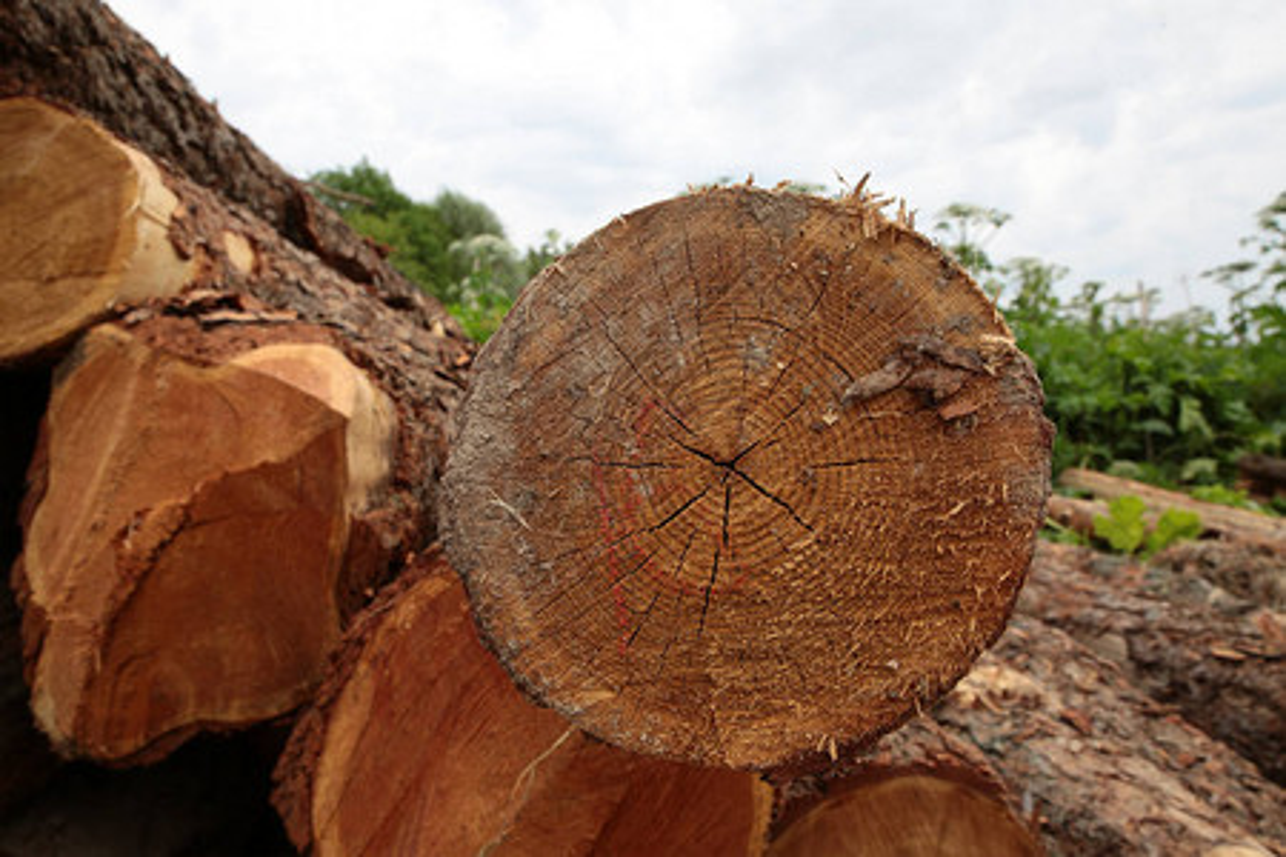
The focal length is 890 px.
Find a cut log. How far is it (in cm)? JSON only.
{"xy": [747, 481], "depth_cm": 51.9}
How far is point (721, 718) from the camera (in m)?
0.519
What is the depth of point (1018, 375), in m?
0.516
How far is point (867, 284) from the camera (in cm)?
51.8
